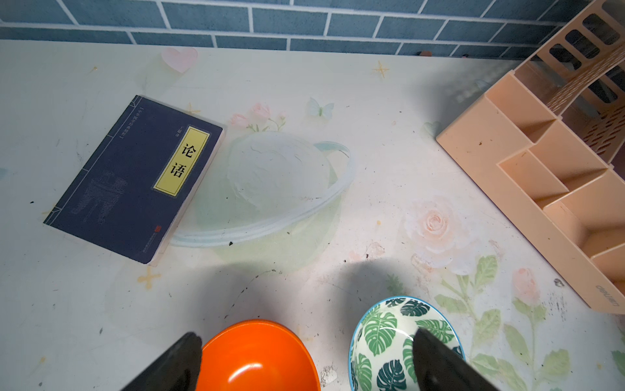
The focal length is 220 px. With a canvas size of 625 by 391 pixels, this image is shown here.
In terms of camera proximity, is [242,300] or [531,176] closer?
[242,300]

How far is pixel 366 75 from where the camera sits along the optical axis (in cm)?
38.1

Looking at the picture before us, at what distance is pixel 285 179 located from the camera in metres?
0.303

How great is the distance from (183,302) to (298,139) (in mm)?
242

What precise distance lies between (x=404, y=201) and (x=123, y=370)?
38.2 centimetres

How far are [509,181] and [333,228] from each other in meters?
0.249

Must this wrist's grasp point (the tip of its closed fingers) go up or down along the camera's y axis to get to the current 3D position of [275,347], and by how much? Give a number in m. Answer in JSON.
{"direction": "down", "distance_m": 0.077}

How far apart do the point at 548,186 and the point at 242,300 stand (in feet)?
1.360

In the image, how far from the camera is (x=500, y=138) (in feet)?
0.919

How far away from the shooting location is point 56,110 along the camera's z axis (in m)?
0.284

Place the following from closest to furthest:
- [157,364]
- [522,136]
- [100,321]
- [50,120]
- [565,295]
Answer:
[157,364]
[100,321]
[522,136]
[50,120]
[565,295]

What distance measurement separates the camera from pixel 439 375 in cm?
7.1

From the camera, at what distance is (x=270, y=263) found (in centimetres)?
27.0

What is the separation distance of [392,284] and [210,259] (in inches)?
9.06

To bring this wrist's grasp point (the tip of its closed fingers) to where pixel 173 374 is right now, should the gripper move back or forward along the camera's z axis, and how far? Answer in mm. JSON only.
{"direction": "back", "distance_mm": 23}

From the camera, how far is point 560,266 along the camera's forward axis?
1.036 feet

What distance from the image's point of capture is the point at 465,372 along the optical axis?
0.066 metres

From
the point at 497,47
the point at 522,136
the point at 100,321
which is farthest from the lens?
the point at 497,47

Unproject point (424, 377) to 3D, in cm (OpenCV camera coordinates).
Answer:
(4.4, 5.9, 8.0)

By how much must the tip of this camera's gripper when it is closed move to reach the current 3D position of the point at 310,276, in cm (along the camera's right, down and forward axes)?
(0.4, 3.1, 17.8)

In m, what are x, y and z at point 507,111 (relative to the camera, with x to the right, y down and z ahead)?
(0.267, -0.118, 0.290)

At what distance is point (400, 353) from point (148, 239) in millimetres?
320

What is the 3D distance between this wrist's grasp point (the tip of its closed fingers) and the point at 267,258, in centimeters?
18.3

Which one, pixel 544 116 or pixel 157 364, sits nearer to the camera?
pixel 157 364

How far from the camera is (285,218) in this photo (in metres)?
0.288

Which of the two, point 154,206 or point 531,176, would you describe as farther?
point 531,176

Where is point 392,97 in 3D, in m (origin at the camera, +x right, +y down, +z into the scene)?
(0.148, -0.175, 0.376)
